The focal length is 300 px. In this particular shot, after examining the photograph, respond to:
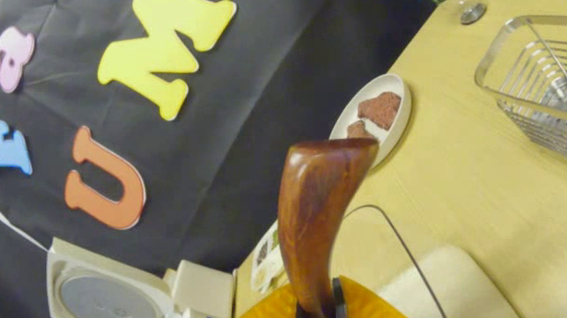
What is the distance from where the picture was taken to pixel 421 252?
25.3 centimetres

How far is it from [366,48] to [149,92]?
0.545 meters

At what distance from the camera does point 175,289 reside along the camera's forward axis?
0.585m

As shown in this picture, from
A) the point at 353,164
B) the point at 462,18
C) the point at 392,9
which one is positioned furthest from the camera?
the point at 392,9

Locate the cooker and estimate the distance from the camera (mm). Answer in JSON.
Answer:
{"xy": [121, 300], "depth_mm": 368}

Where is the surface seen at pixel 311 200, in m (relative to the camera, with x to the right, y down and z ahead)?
(0.008, 0.013, 0.080)

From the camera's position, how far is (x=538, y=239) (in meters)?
0.146

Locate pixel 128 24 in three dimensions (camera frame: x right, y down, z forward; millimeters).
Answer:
(-413, -394, 616)

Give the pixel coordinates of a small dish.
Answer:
[268,259]

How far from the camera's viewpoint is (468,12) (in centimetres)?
32.6

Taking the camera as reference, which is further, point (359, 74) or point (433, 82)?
point (359, 74)

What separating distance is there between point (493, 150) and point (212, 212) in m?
0.714

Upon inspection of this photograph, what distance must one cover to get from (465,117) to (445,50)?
186mm

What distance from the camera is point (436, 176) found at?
0.957 ft

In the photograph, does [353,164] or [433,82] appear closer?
[353,164]

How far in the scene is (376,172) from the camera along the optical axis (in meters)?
0.418

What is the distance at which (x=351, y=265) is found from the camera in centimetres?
35.2

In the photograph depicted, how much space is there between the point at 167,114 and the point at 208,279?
0.483 meters

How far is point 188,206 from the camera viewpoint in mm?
788
